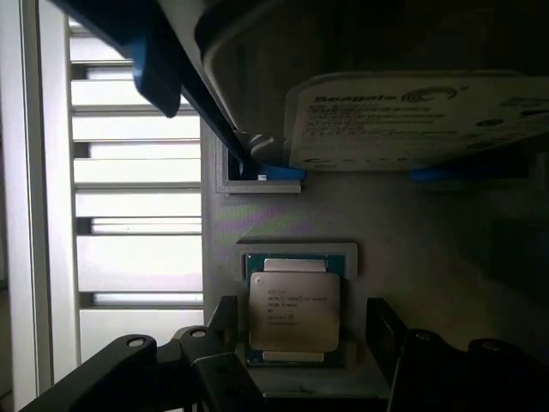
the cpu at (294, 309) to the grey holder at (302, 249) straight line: 3 centimetres.
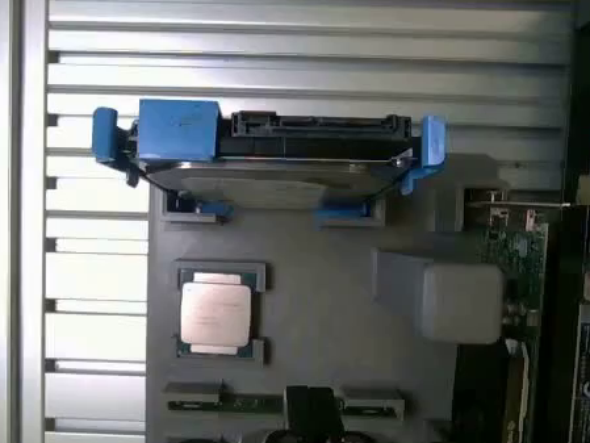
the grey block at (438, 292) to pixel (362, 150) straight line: 6 centimetres.
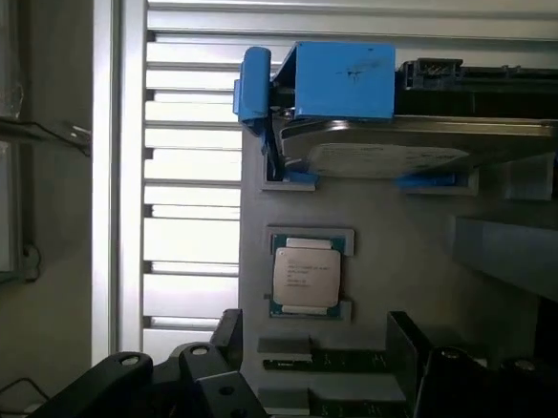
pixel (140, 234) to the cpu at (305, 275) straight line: 12 centimetres.
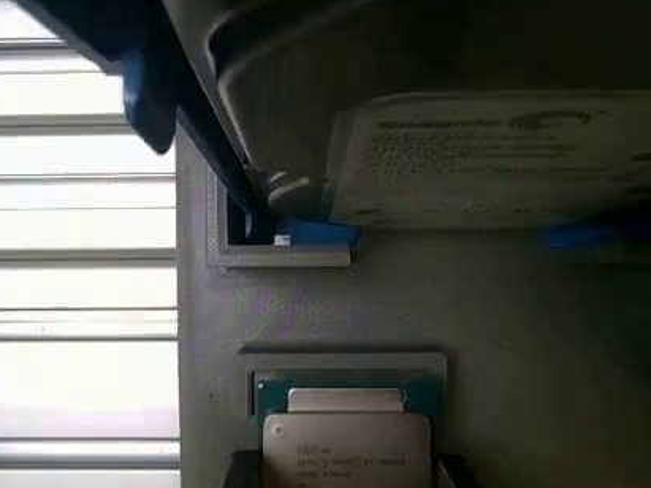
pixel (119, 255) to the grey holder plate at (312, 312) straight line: 6 centimetres.
